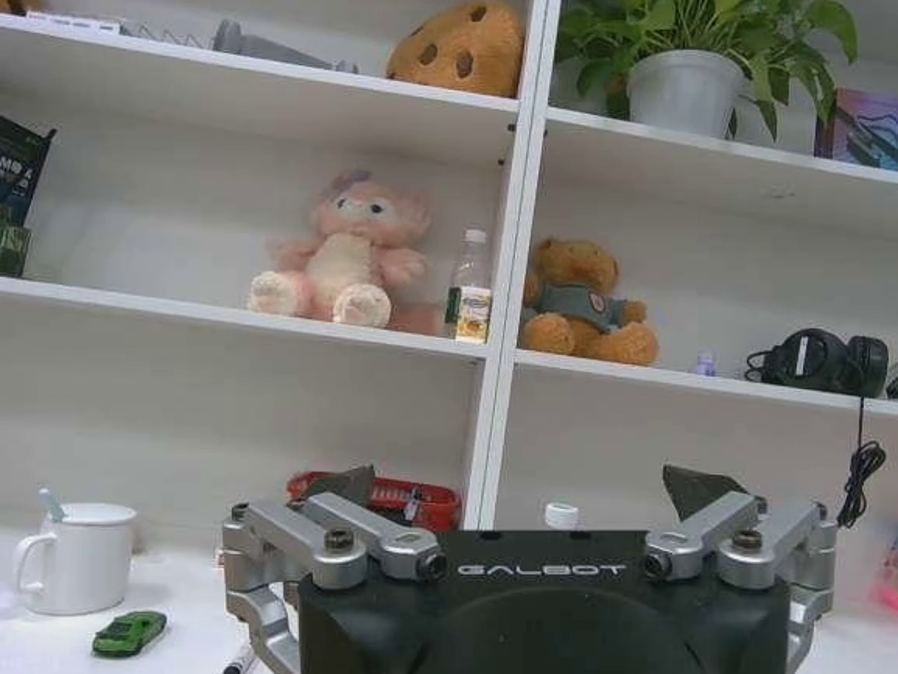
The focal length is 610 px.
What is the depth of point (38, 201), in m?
0.989
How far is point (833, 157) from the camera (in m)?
0.970
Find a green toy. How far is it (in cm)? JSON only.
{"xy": [129, 632], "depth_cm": 55.4}
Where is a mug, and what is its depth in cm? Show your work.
Pixel: (77, 558)
Edge pixels: (64, 614), (82, 502)
Span in the image = sqrt((82 - 64)^2 + (614 - 502)^2) = 113 px
Actual span ≈ 11.1 cm
Depth = focal length * actual span / span in the image = 610 * 11.1 / 113 = 59.9 cm
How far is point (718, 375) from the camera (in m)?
1.085
